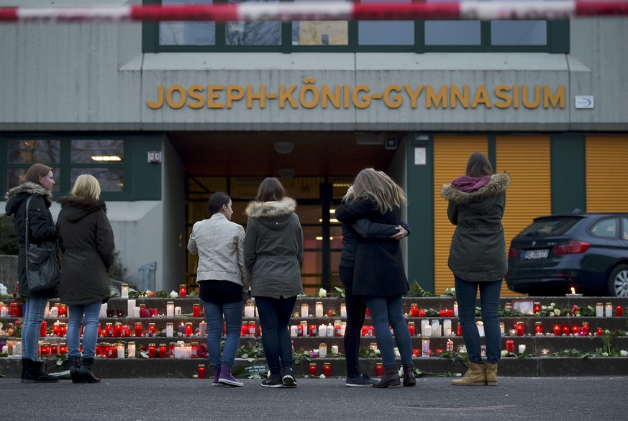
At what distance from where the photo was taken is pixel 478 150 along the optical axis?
18109mm

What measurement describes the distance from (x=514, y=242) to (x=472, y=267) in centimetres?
702

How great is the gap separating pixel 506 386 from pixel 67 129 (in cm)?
1188

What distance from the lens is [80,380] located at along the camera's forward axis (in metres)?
8.27

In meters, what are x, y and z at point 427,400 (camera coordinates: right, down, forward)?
(0.79, 1.32, 6.77)

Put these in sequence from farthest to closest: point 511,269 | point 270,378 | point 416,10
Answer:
point 511,269 → point 270,378 → point 416,10

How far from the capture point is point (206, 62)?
17.9m

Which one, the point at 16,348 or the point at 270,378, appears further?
the point at 16,348

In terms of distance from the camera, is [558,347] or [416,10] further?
[558,347]

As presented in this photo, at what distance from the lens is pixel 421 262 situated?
59.3 ft

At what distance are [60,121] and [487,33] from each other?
808cm

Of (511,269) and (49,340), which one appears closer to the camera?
(49,340)

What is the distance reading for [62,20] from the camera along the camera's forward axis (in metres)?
3.08

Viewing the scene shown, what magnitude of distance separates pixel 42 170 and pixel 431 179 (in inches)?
419

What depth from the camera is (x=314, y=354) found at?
9953mm

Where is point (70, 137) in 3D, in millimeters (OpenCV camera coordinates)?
(-4510, -1357, 18031)

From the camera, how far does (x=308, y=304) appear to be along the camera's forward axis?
1187 centimetres

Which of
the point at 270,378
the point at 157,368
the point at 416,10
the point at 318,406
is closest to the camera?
the point at 416,10

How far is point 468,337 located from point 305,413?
216cm

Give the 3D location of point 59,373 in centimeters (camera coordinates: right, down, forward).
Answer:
(-242, 155, 928)

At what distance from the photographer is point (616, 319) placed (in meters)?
11.3

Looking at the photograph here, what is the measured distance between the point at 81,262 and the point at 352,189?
2.38m

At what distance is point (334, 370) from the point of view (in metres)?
9.80
